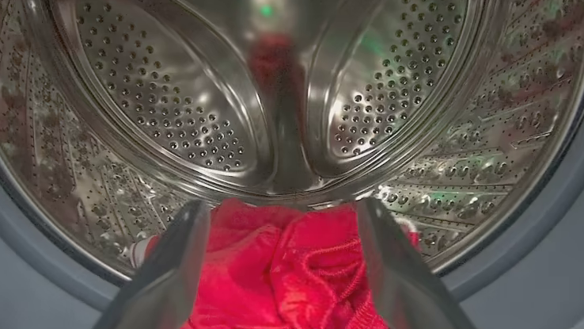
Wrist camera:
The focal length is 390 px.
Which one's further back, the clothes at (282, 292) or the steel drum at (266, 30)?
The steel drum

